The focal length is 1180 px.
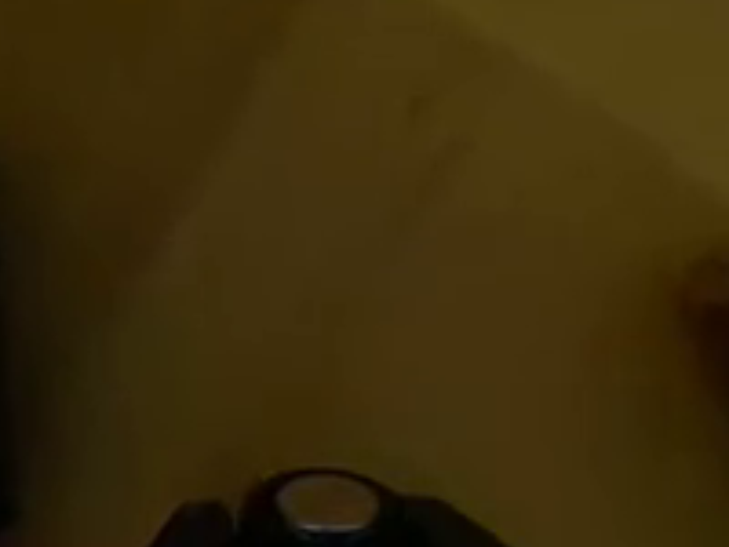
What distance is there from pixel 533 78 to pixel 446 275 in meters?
0.019

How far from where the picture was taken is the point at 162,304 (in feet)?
0.356

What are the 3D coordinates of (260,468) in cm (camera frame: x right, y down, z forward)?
(-1.0, 1.9, 11.2)

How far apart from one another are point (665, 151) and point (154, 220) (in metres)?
0.046

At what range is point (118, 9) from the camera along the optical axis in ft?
0.340

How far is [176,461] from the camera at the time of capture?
11.1 cm

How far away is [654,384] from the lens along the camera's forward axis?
115 millimetres

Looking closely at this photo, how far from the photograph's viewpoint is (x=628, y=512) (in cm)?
11.7

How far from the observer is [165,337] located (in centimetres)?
10.9

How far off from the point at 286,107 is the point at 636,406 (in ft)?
0.142

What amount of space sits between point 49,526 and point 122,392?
0.051 ft

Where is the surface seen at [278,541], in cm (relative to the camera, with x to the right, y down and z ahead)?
(-0.7, 2.1, 9.2)

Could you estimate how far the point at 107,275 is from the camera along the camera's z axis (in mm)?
107

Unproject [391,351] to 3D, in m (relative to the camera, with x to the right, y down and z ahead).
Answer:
(0.002, 0.007, 0.111)

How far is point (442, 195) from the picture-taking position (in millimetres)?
109

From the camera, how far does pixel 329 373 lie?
111mm

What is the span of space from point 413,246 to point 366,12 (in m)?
0.021

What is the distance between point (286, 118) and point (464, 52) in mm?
17
